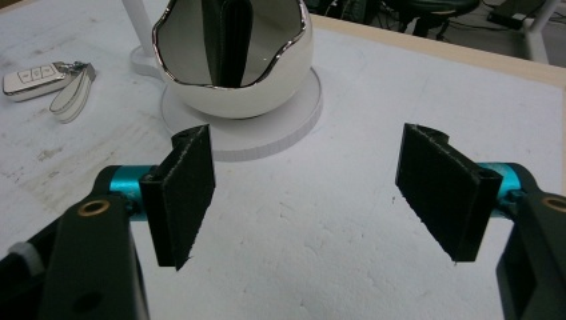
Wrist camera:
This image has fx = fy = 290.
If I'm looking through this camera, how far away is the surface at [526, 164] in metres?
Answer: 0.241
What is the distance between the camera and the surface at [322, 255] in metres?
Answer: 0.201
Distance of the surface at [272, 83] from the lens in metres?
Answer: 0.218
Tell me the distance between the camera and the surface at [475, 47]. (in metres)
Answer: 1.505
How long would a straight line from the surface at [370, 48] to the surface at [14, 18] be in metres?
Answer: 0.572
